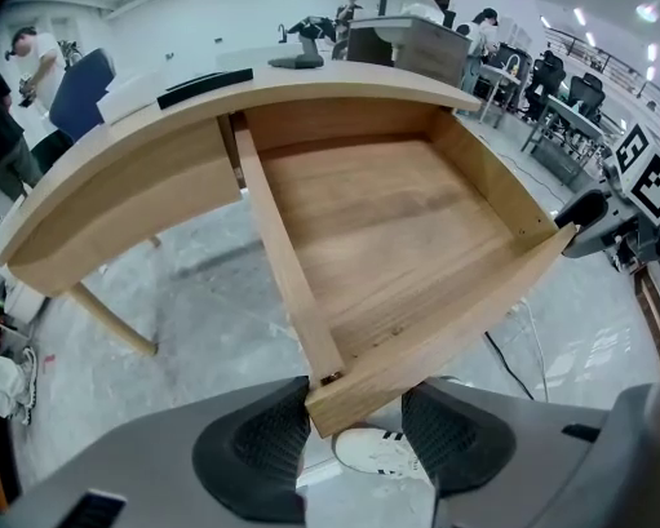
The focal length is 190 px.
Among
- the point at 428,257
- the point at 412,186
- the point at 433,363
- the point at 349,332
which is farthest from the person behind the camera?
the point at 412,186

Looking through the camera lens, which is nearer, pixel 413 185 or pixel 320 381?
pixel 320 381

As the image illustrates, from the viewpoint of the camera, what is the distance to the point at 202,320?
1.527ft

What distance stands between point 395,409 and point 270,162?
524 mm

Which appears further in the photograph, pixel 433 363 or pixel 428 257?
pixel 428 257

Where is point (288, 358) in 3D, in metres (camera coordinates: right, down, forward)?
(-0.101, 0.219, 0.422)

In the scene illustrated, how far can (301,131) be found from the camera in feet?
0.798

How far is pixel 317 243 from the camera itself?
160mm

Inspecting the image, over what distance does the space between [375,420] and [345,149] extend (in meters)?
0.526

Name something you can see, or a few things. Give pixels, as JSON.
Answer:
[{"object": "curved wooden coffee table", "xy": [111, 182]}, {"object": "light wooden drawer", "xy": [382, 227]}]

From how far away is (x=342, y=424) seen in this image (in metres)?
0.071

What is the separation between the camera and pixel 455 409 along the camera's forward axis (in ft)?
0.149

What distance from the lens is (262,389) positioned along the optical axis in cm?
7.0

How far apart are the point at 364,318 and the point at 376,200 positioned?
15.3 centimetres

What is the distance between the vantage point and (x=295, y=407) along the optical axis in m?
0.069

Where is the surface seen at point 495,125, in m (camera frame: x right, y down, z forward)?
(2.255, -2.055, 1.862)

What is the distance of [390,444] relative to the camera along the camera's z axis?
264mm

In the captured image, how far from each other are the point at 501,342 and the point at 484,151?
1.756 feet
